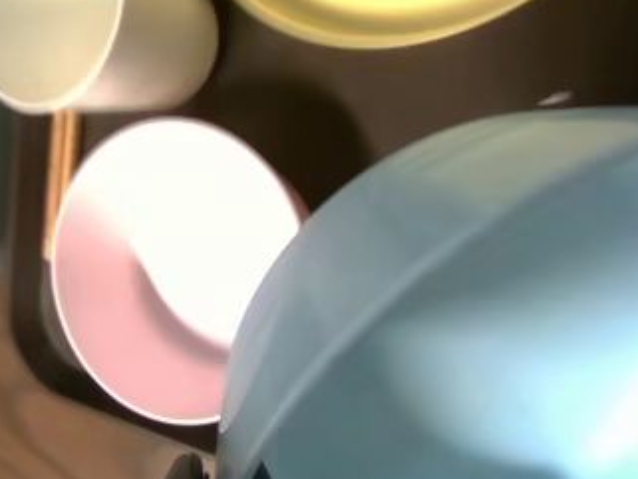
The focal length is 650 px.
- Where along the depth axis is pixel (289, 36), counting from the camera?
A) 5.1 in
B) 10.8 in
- B
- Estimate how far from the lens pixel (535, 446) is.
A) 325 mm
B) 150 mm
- B
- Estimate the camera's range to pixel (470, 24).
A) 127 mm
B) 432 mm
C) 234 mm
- C
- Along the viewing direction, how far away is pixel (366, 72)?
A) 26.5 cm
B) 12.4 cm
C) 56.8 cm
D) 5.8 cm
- A
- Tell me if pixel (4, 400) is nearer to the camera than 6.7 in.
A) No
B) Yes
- A
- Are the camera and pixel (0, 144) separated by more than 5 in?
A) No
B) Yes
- B
